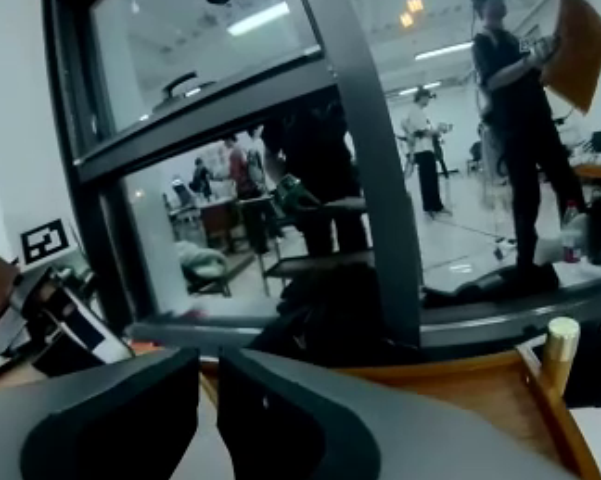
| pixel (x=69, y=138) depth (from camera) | 70.7 cm |
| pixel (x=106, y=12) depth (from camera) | 72.4 cm |
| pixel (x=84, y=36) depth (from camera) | 72.2 cm |
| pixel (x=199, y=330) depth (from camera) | 87.9 cm |
